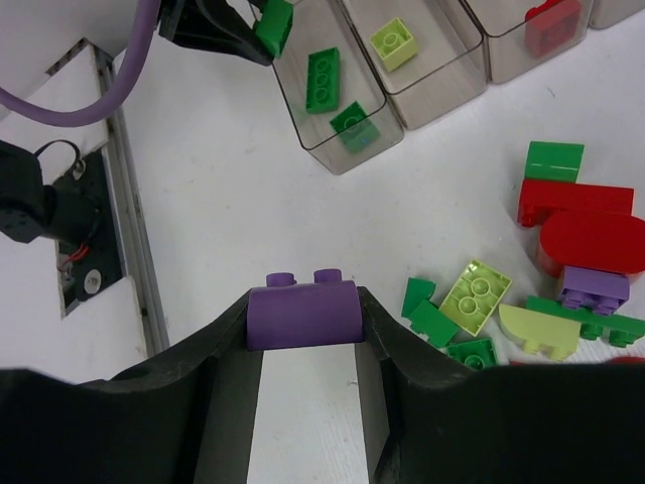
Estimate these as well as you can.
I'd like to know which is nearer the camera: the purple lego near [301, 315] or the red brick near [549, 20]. The purple lego
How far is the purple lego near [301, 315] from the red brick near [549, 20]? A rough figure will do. 0.29 metres
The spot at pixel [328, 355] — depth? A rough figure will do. 0.34 metres
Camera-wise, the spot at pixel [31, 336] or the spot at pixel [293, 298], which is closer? The spot at pixel [293, 298]
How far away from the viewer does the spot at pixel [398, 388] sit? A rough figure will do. 0.06 metres
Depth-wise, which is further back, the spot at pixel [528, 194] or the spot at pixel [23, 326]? The spot at pixel [23, 326]
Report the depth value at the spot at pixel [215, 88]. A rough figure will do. 0.47 metres
